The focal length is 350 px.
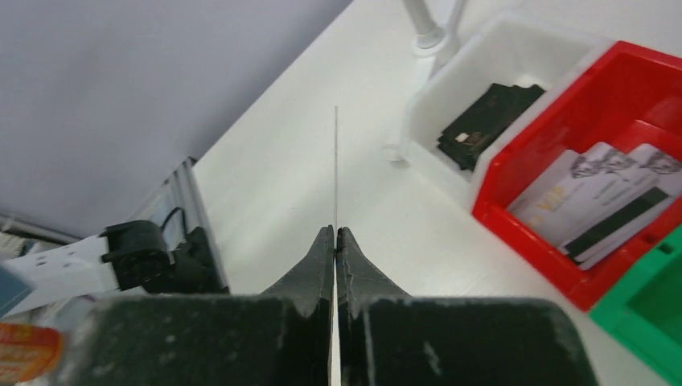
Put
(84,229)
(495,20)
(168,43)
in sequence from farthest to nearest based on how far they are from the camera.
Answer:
(84,229) > (168,43) > (495,20)

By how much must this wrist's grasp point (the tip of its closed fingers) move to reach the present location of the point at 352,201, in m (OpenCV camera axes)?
(0.019, -0.007, 0.309)

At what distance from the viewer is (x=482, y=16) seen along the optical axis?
472mm

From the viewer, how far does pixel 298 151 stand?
56.1 cm

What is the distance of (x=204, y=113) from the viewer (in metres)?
0.716

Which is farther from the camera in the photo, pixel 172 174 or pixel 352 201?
pixel 172 174

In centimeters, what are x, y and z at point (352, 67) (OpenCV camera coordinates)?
(2.2, -21.2, 57.9)

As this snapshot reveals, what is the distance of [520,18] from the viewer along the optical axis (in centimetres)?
34.3

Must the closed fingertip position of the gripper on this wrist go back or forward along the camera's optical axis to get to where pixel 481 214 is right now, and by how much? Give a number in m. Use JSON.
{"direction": "forward", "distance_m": 0.173}

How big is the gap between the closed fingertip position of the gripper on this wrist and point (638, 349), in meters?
0.237

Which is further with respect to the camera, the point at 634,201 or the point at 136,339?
the point at 634,201

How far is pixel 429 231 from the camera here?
38.2 centimetres

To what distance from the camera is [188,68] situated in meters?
0.648

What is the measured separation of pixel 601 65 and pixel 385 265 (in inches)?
10.61

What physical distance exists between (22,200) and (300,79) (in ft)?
1.905

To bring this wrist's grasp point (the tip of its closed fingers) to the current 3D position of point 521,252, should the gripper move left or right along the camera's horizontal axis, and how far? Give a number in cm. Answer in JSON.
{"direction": "right", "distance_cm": 15.8}

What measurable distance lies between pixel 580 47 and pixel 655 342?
0.784ft

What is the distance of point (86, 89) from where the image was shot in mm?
595

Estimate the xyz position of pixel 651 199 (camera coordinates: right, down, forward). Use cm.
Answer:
(25.5, 0.5, 28.1)

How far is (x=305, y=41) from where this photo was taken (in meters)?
0.714

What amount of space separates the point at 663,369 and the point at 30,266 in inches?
23.43

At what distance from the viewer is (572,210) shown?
308 mm

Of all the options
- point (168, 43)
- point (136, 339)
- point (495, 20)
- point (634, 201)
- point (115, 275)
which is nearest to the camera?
point (136, 339)

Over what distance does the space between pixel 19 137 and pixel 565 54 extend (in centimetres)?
81.1

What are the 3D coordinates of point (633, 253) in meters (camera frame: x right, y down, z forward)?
(0.186, 0.038, 0.218)

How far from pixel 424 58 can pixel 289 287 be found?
1.490 ft
